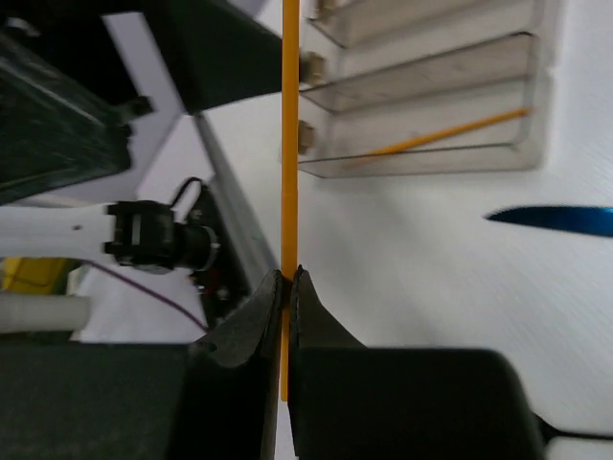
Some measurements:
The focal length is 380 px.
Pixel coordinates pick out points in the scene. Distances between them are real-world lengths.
The distance from point (188, 160) to point (32, 253) is 12.2 in.
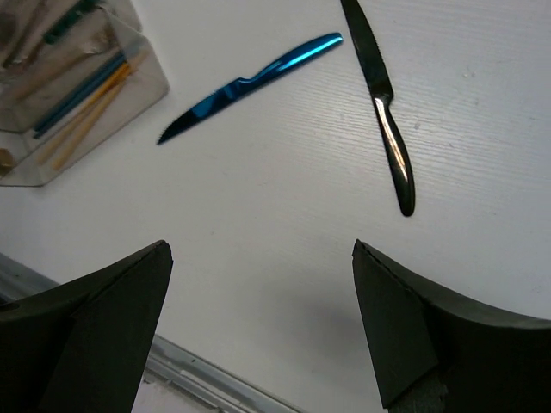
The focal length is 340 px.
The distance from point (16, 307) to point (498, 62) is 13.0 in.
